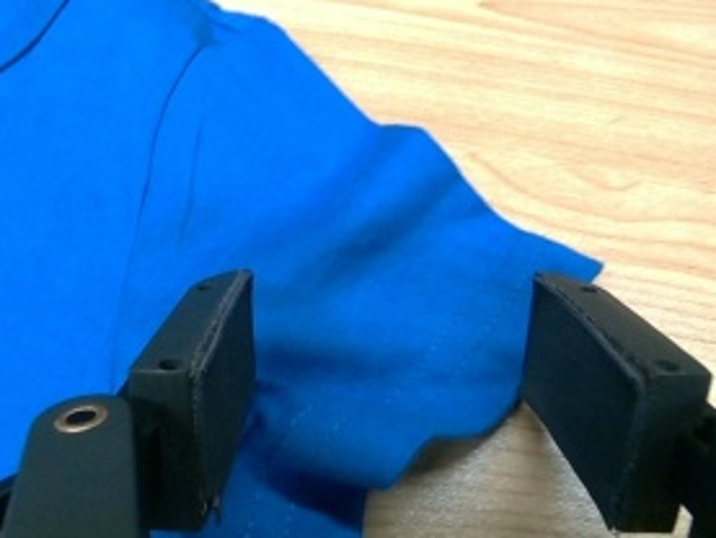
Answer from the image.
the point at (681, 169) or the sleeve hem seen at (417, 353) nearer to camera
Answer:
Depth-wise, of the point at (681, 169) and the sleeve hem seen at (417, 353), the nearer is the sleeve hem seen at (417, 353).
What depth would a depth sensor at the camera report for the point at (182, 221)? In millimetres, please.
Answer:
The distance from the camera to the point at (182, 221) is 123 millimeters.
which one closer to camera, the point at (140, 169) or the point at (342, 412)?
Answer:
Looking at the point at (140, 169) and the point at (342, 412), the camera sits closer to the point at (342, 412).
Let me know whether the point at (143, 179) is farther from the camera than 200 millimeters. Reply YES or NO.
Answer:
NO
